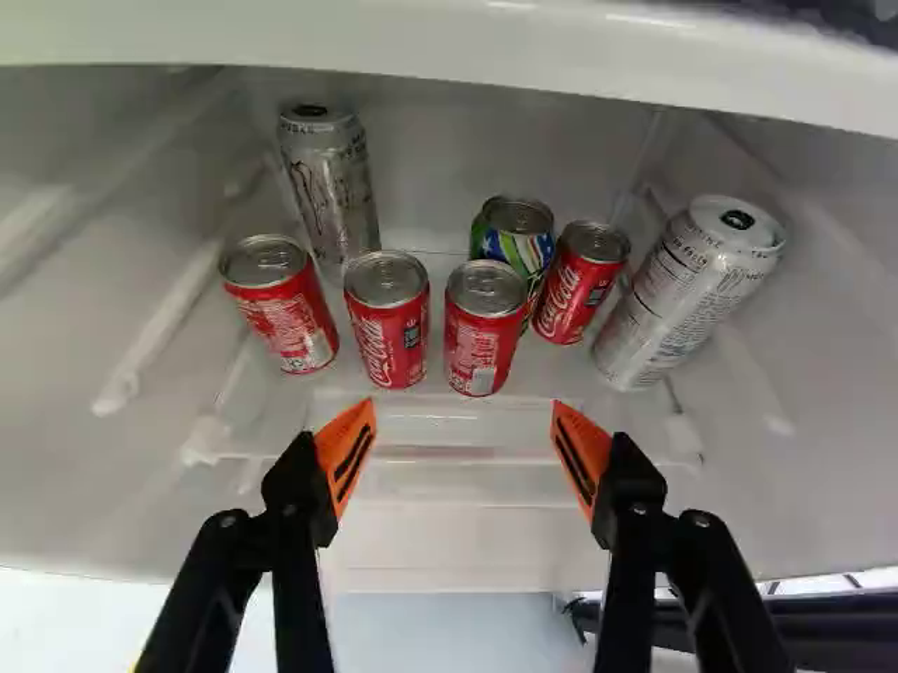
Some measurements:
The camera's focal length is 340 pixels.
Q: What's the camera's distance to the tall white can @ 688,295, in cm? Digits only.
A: 20.7
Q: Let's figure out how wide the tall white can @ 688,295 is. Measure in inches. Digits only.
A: 2.5
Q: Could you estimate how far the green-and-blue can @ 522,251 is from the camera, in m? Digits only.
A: 0.243
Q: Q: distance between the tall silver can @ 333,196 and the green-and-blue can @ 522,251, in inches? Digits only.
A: 6.1
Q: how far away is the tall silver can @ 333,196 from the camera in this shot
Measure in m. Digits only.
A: 0.263
